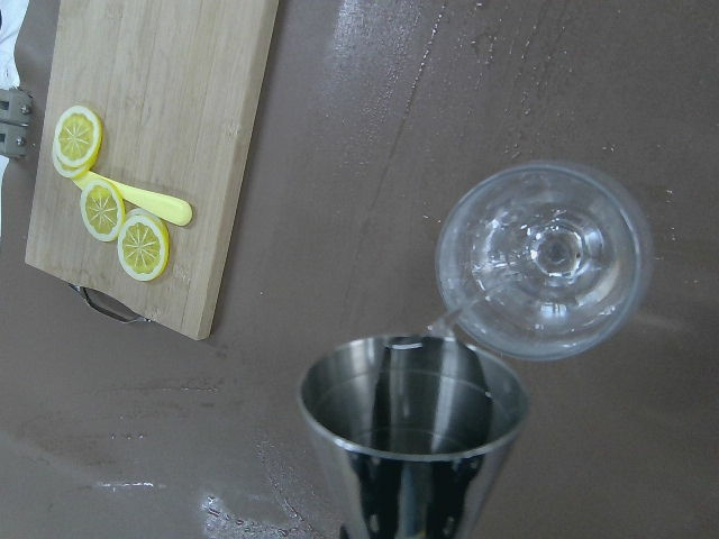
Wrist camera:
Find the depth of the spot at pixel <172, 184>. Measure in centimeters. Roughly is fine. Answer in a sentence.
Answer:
The spot at pixel <172, 184> has a depth from the camera of 45 centimeters.
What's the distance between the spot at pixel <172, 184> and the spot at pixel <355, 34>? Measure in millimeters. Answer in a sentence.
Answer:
The 3D distance between the spot at pixel <172, 184> and the spot at pixel <355, 34> comes to 200 millimeters.
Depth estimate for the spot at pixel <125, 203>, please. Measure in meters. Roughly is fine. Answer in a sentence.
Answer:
From where the picture was taken, the spot at pixel <125, 203> is about 0.47 meters away.
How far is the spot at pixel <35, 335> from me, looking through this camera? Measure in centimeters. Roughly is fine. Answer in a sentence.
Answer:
Along the camera's viewing axis, the spot at pixel <35, 335> is 57 centimeters out.
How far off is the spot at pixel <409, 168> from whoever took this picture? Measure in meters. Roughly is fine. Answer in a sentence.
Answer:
From the lens, the spot at pixel <409, 168> is about 0.38 meters away.
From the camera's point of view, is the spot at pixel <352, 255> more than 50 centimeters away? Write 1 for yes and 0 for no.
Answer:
0
